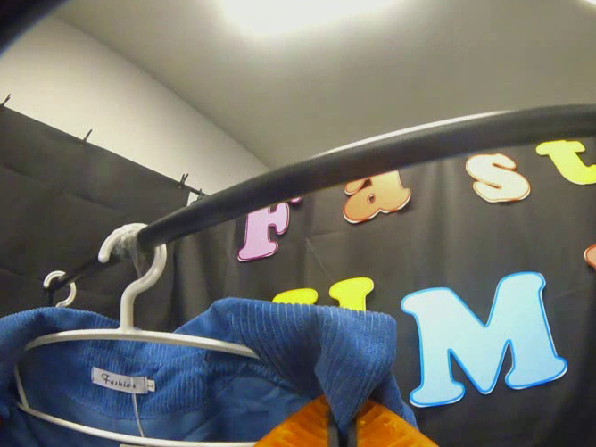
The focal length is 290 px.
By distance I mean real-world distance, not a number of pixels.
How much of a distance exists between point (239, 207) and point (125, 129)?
2205mm

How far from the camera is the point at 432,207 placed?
74.8 cm

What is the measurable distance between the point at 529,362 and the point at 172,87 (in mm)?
2896

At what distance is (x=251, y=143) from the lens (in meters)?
2.863

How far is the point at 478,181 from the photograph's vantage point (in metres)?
0.723

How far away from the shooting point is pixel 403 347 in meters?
0.547

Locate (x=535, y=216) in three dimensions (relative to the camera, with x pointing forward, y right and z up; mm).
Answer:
(563, 617, 48)

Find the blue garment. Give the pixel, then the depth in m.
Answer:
[304, 343], 0.130 m

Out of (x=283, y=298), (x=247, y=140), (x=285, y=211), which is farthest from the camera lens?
(x=247, y=140)

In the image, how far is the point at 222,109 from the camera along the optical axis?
2.399 metres

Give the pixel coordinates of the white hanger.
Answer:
(126, 335)

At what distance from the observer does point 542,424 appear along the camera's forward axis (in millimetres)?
272

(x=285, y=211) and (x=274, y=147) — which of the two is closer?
(x=285, y=211)

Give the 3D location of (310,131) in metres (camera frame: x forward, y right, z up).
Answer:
(2.673, 0.099, 1.025)

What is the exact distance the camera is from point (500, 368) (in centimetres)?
40.1

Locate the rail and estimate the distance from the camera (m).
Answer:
[438,143], 0.094 m

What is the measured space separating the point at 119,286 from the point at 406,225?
99.3 centimetres

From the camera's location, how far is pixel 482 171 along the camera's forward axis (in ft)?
2.424

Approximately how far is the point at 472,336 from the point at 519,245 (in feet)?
0.945
